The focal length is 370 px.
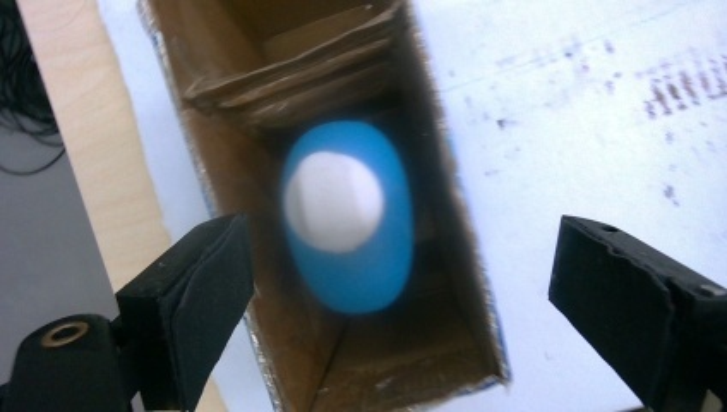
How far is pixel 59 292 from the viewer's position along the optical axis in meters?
1.070

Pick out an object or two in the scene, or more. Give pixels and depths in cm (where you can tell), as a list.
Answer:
- box (256,258)
- bottle (347,213): 12.2 cm

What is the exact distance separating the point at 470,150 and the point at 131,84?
310mm

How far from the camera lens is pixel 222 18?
231mm

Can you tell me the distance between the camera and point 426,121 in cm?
16.8

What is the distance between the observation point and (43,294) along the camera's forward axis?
107.4cm

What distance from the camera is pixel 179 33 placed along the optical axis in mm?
172

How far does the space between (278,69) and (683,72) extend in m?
0.322

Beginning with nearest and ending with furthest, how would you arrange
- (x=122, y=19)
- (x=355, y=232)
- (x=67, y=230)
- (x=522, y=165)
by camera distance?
1. (x=355, y=232)
2. (x=522, y=165)
3. (x=122, y=19)
4. (x=67, y=230)

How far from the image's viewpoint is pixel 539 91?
0.989ft

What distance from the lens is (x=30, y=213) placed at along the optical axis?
3.518 ft

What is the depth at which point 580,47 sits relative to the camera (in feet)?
0.977

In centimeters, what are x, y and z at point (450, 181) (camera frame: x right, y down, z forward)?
(3.4, -1.0, 14.7)

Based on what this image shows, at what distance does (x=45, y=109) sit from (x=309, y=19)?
1.122m

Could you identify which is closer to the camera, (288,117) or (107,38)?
(288,117)

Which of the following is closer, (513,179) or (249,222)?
(249,222)

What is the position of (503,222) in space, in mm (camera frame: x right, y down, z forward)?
(115, 13, 307)
